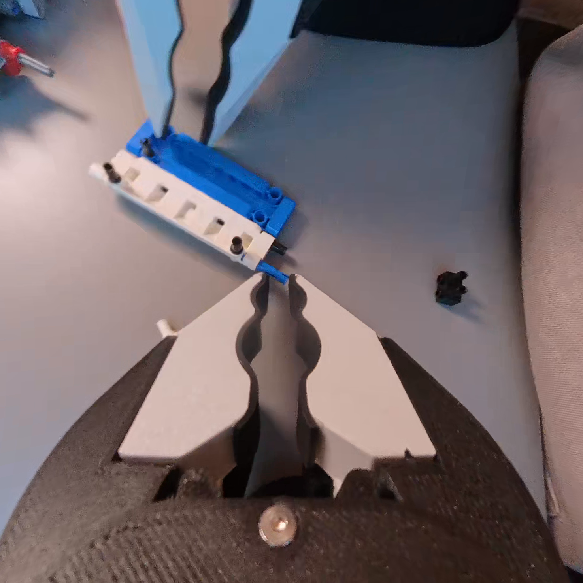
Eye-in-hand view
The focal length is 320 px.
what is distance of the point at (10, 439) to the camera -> Depth: 12.6 centimeters.
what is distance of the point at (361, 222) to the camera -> Depth: 18.5 centimeters.
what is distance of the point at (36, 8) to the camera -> Depth: 17.1 centimeters.
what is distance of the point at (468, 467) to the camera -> Depth: 6.2 centimeters.
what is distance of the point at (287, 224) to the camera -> Depth: 17.6 centimeters.
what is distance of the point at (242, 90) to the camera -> Depth: 14.9 centimeters.
